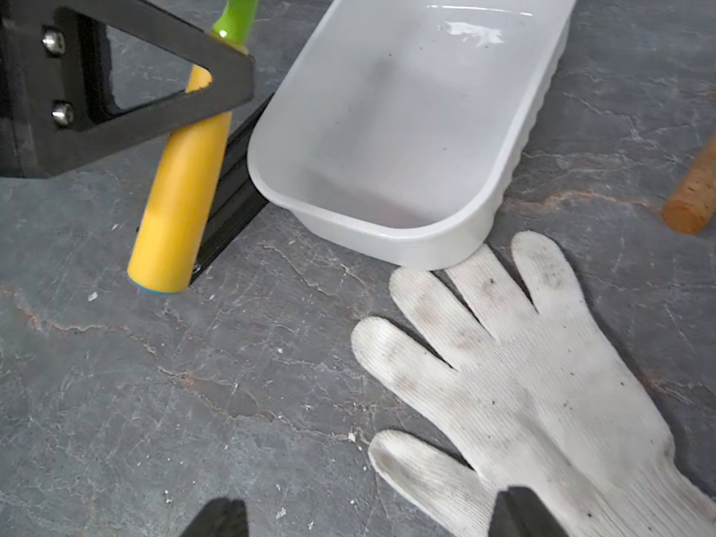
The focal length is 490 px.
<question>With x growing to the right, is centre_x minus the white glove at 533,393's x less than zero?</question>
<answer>yes</answer>
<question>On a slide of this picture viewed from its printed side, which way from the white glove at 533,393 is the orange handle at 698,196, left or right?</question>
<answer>right</answer>
